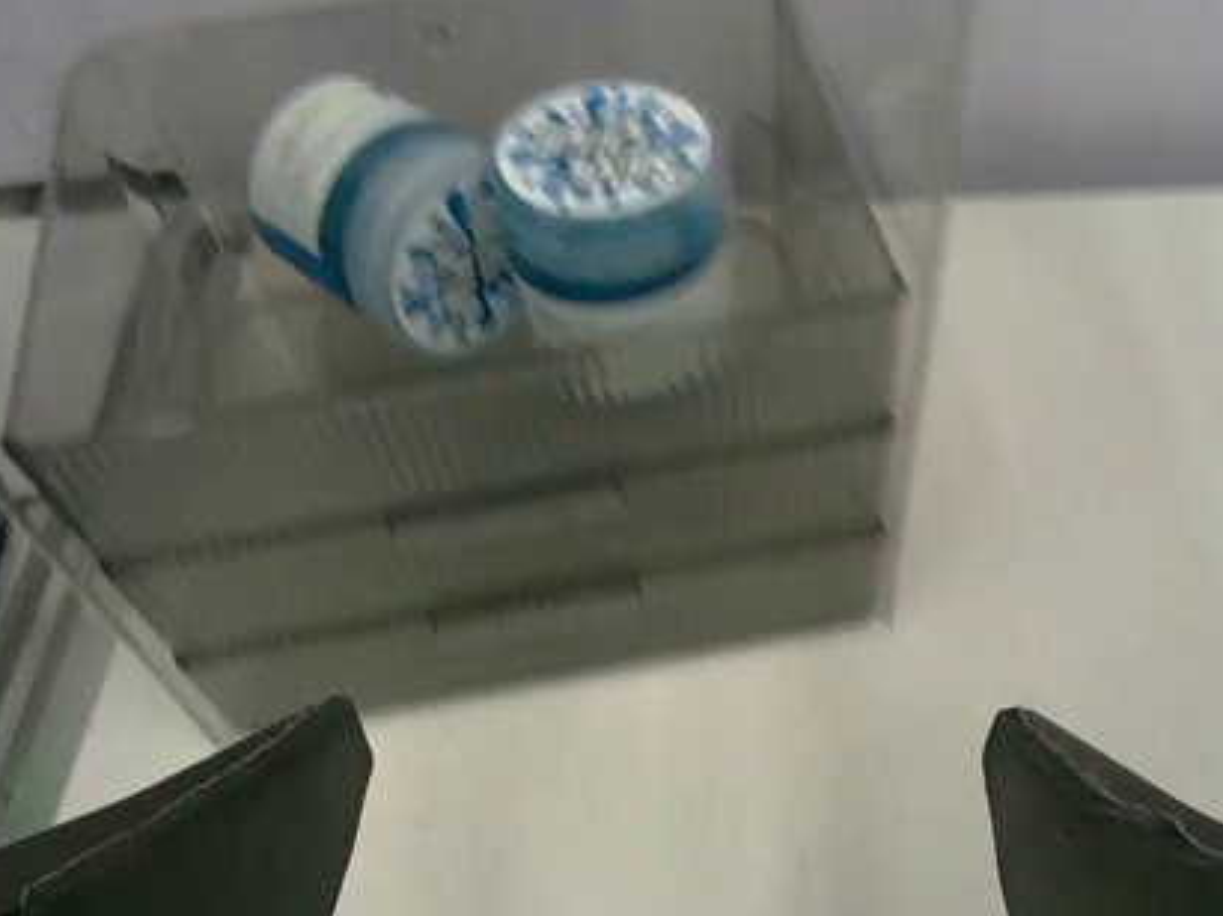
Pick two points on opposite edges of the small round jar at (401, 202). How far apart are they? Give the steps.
Actual size ≈ 6.2 cm
Opposite edges: (339, 295), (453, 127)
Size in pixels = √((453 - 339)² + (295 - 127)²) = 203 px
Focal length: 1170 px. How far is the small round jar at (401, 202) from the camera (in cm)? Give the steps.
Distance = focal length × actual size / size in pixels = 1170 × 6.2 / 203 = 35.7 cm
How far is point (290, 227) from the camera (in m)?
0.367
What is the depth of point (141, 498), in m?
0.313
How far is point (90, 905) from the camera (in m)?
0.085
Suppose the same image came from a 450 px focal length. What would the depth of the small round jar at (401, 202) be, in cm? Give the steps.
Distance = focal length × actual size / size in pixels = 450 × 6.2 / 203 = 13.7 cm
